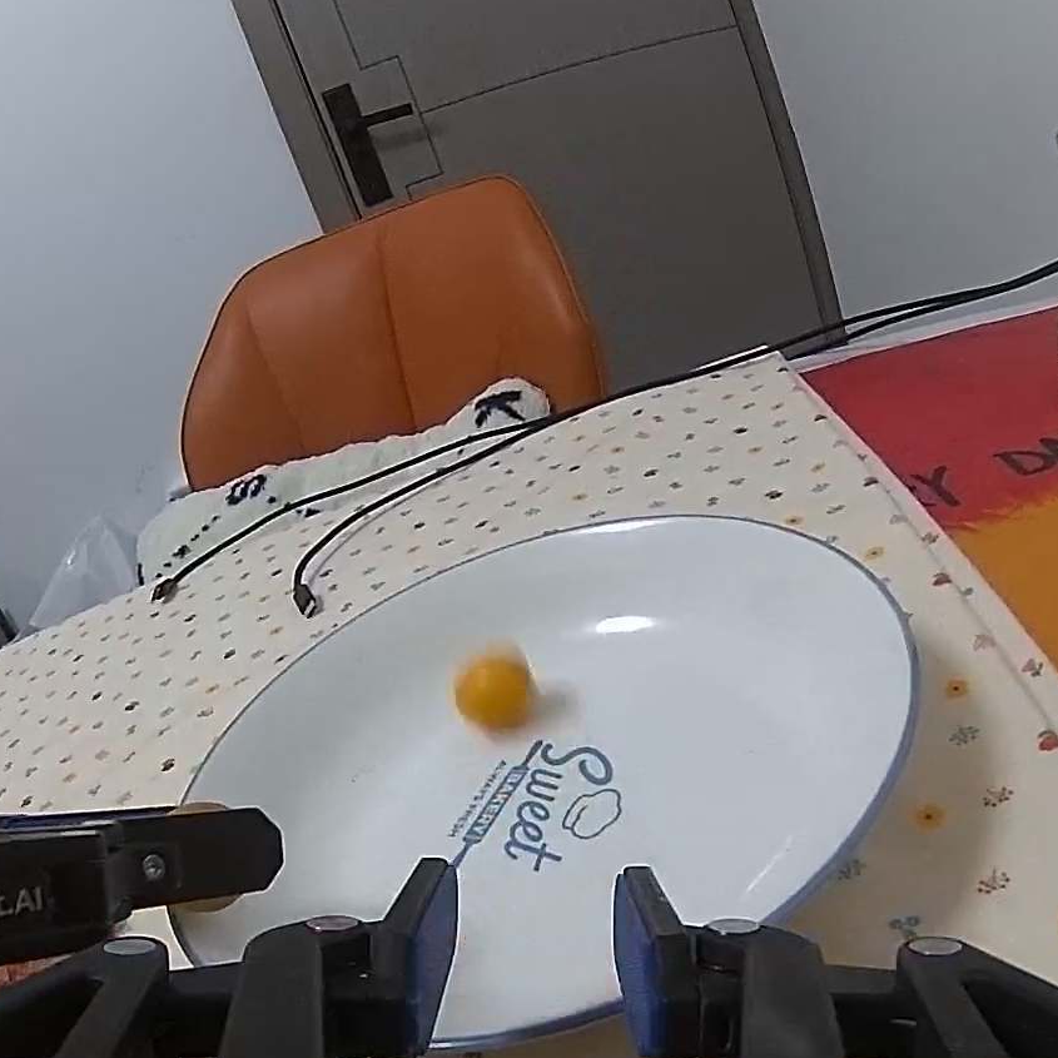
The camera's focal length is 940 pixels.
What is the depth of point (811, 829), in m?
0.193
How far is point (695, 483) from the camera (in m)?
0.423
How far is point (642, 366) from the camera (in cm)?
172.3
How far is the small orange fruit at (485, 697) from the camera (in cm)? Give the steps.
True size ≈ 2.6 cm
Endpoints: (457, 712), (533, 674)
Size in pixels = √((533 − 457)² + (712 − 674)²) = 85 px
Depth = focal length × true size ÷ size in pixels = 940 × 2.6 ÷ 85 = 28.8 cm
